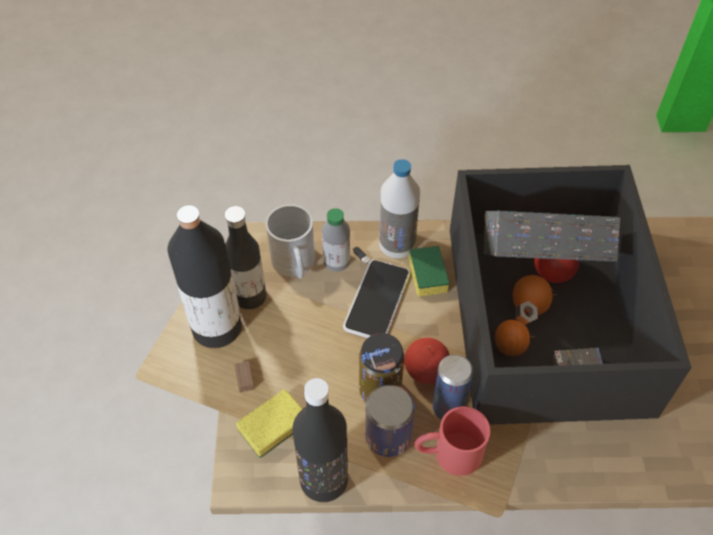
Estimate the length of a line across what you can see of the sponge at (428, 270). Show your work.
True size ≈ 5.8 cm
Endpoints: (413, 274), (444, 267)
Size in pixels = sqrt((444 - 413)^2 + (274 - 267)^2) = 32 px
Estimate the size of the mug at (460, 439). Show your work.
True size ≈ 10.1 cm
Endpoints: (438, 462), (484, 416)
Size in pixels = sqrt((484 - 438)^2 + (462 - 416)^2) = 65 px
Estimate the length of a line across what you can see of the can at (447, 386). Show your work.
True size ≈ 5.1 cm
Endpoints: (435, 385), (469, 390)
Size in pixels = sqrt((469 - 435)^2 + (390 - 385)^2) = 34 px
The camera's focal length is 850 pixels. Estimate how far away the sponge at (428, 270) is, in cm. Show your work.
Distance from the camera = focal length * true size / size in pixels = 850 * 5.8 / 32 = 154.1 cm
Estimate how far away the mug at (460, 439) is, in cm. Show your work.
Distance from the camera = focal length * true size / size in pixels = 850 * 10.1 / 65 = 132.1 cm
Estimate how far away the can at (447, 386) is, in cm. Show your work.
Distance from the camera = focal length * true size / size in pixels = 850 * 5.1 / 34 = 127.5 cm
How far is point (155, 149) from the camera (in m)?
2.72
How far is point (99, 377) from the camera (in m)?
2.24
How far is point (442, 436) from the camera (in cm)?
127.5
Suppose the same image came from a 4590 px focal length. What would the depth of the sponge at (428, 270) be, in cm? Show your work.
Distance from the camera = focal length * true size / size in pixels = 4590 * 5.8 / 32 = 831.9 cm
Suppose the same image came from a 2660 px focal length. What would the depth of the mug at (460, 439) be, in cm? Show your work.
Distance from the camera = focal length * true size / size in pixels = 2660 * 10.1 / 65 = 413.3 cm
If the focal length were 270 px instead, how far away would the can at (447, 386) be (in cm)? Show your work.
Distance from the camera = focal length * true size / size in pixels = 270 * 5.1 / 34 = 40.5 cm
